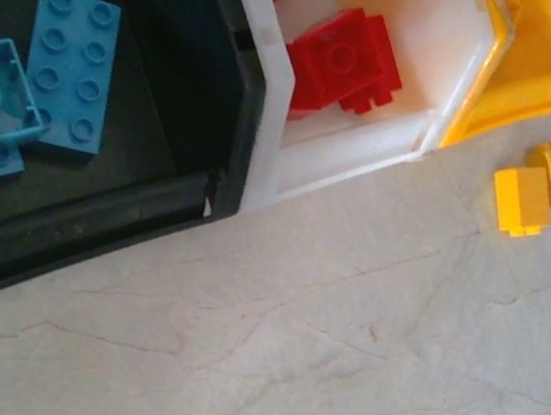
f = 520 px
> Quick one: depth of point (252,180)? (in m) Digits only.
0.214
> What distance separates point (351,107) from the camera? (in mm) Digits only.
282
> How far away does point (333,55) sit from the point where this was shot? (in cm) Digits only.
26.1
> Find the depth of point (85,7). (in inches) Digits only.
8.3
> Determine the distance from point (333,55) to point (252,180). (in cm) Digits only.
8.7
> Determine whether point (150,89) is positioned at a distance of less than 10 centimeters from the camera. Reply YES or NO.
NO.
